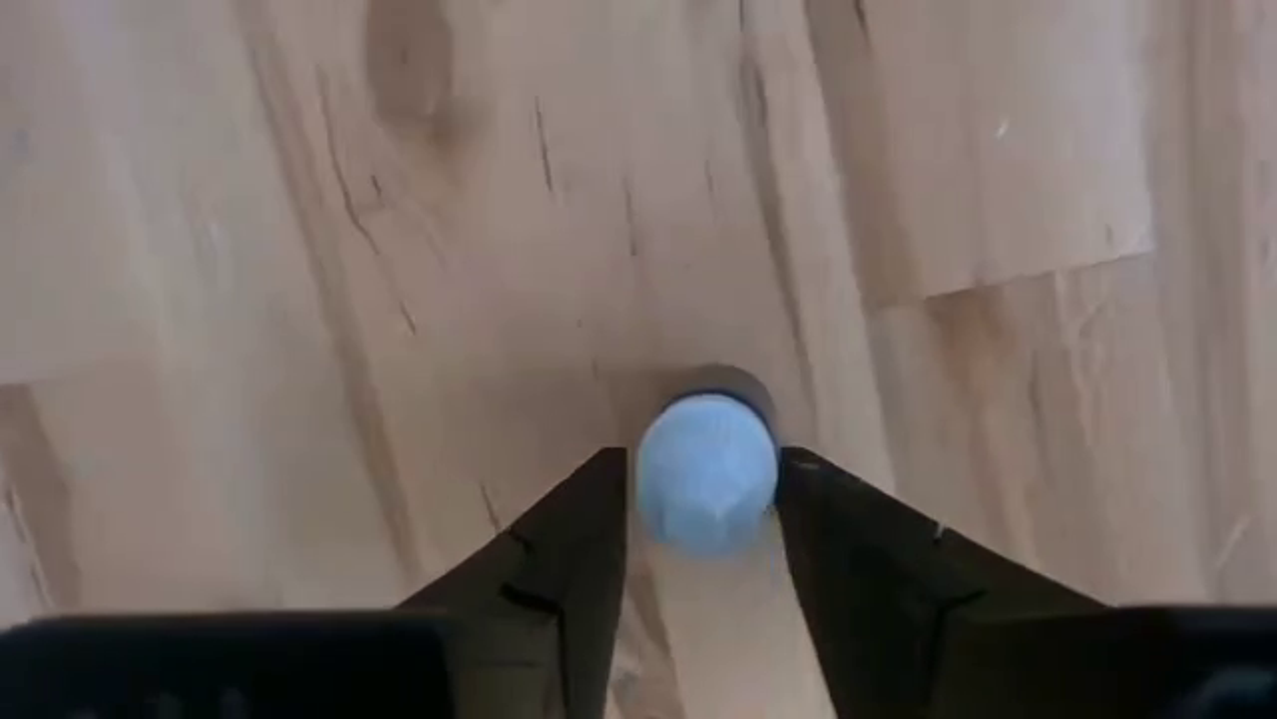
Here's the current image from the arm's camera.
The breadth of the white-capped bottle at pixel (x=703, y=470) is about 2.1 centimeters.
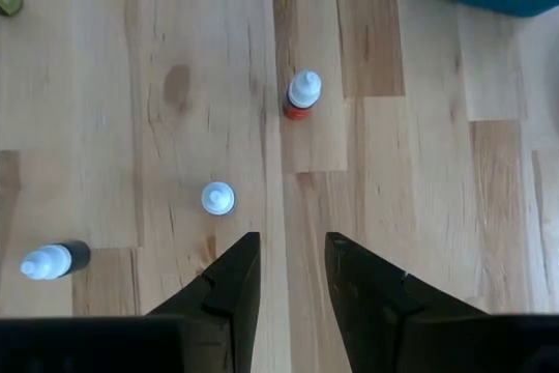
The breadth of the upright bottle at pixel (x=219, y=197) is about 1.8 centimeters.
